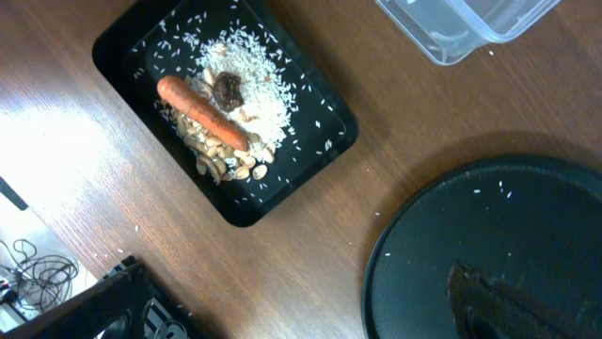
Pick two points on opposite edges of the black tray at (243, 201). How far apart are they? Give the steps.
Actual span ≈ 19.4 cm
Edge pixels: (161, 143), (289, 36)
Span in pixels = √((289 − 161)² + (143 − 36)²) = 167 px
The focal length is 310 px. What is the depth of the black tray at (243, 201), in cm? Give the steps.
Depth = focal length × actual span / span in pixels = 310 × 19.4 / 167 = 36.0 cm
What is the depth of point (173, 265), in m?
0.398
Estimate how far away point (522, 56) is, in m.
0.360
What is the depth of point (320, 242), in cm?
39.0
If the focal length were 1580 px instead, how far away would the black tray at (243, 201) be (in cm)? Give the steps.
Depth = focal length × actual span / span in pixels = 1580 × 19.4 / 167 = 183.5 cm
